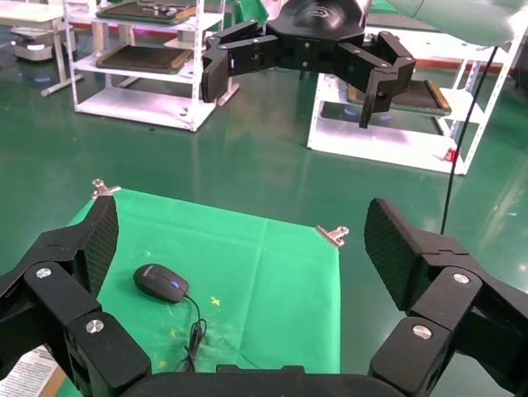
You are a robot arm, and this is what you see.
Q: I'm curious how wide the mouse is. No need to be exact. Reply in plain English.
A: Just about 0.05 metres.
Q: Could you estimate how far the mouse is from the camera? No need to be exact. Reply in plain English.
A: About 0.68 metres.
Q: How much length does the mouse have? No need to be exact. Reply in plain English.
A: That's around 0.10 metres.
